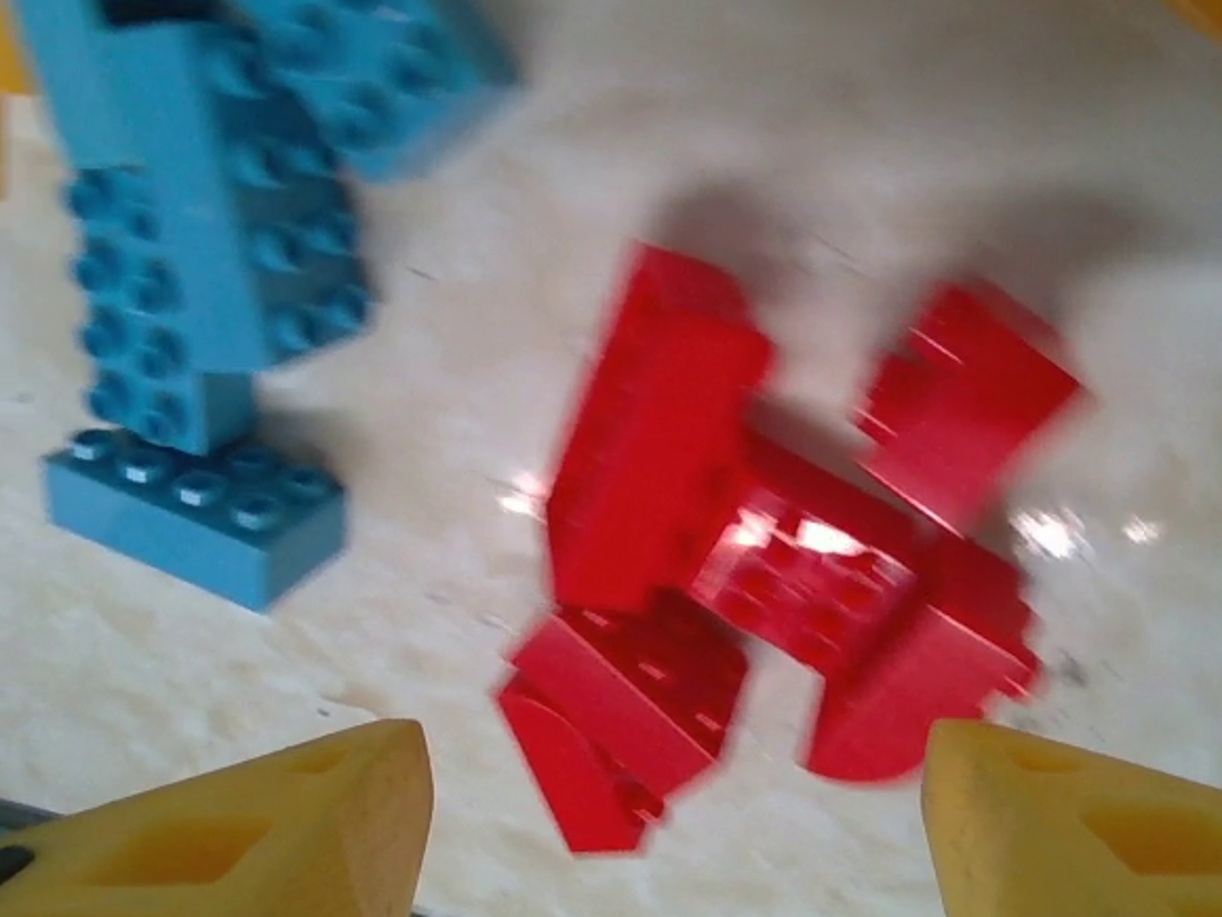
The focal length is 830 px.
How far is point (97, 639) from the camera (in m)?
0.270
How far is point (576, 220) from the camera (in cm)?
16.6
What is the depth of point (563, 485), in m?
0.167
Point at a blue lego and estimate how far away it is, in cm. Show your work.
Position in the image: (150, 386)
Endpoints: (67, 193), (200, 454)
Apparent size = √((200 - 67)² + (454 - 193)²) = 293 px
Physical size ≈ 6.2 cm
Depth = focal length · physical size / apparent size = 830 · 6.2 / 293 = 17.6 cm
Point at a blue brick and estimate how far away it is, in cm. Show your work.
Position in the image: (239, 521)
Endpoints: (64, 451), (332, 558)
Apparent size = √((332 - 64)² + (558 - 451)²) = 289 px
Physical size ≈ 6.7 cm
Depth = focal length · physical size / apparent size = 830 · 6.7 / 289 = 19.2 cm
